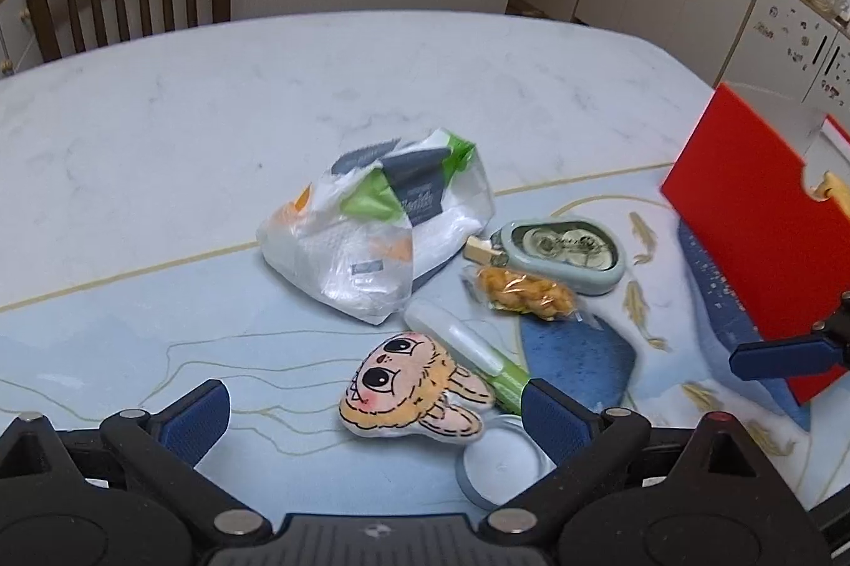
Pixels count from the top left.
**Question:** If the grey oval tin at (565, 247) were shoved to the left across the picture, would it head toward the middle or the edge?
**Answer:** the middle

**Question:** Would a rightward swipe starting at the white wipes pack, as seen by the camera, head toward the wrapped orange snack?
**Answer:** yes

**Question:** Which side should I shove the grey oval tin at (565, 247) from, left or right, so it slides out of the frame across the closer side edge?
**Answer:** left

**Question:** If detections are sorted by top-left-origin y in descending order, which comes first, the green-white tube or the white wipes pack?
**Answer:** the green-white tube

